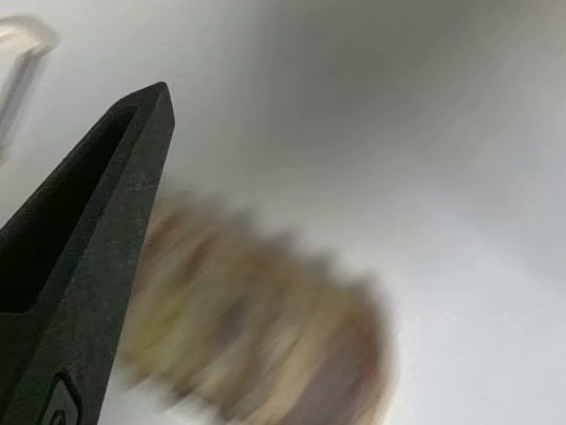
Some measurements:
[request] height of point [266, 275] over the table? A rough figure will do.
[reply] 31 mm
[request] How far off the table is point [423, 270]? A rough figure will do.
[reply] 0 mm
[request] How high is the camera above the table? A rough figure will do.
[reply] 307 mm
